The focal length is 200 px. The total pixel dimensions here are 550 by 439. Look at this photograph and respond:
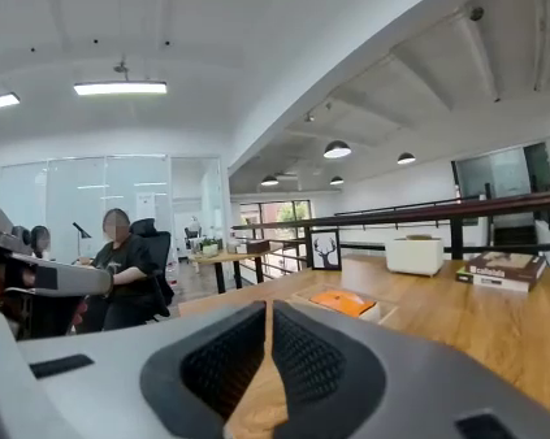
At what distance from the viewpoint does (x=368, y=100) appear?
12.855ft

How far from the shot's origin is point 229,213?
11.984 ft

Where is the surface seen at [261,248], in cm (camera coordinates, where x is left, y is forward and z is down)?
(11.6, 175.8, 26.5)

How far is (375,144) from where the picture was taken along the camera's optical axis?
18.999ft

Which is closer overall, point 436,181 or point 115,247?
point 115,247

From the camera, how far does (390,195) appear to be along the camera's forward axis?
5637 mm

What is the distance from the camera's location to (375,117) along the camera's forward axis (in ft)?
14.862

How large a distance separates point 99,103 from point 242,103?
2.623m

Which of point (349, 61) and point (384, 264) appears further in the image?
point (349, 61)

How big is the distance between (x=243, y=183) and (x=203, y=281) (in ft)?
10.769

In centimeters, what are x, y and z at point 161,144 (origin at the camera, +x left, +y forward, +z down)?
(201.7, 304.6, -132.0)

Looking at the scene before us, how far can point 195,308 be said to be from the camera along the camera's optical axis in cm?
63.7

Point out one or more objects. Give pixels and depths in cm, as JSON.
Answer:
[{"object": "holder", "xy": [343, 303], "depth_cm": 41.1}]

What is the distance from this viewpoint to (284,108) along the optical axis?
1.916 m

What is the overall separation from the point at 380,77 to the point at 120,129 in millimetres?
5059

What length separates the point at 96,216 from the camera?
8.265 ft

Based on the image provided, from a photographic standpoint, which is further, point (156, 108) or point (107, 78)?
point (156, 108)

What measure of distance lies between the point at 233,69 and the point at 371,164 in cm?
518.1
